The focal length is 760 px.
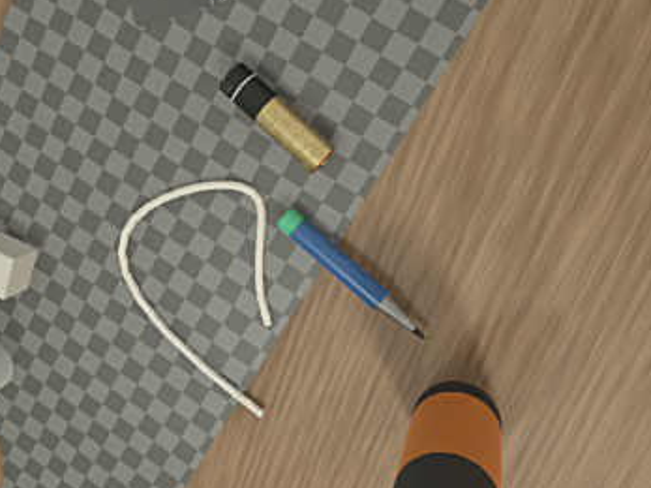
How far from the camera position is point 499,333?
0.395 metres

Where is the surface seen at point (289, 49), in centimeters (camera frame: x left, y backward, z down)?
(1.9, -38.5, -9.9)

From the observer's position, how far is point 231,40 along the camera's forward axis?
39.0 cm

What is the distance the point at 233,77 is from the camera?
37.6 centimetres

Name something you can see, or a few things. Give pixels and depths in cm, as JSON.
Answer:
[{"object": "battery", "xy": [276, 117], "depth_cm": 37.5}, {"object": "block", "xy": [0, 265], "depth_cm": 41.9}, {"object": "bottle", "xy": [447, 487], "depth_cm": 30.8}, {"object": "marker", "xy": [344, 269], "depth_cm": 39.0}]

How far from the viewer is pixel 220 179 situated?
1.338 ft

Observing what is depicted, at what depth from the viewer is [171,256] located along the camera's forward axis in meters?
0.424

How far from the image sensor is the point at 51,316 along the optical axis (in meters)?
0.450

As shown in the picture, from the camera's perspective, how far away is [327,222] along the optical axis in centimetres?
40.0

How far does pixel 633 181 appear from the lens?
36.6 cm
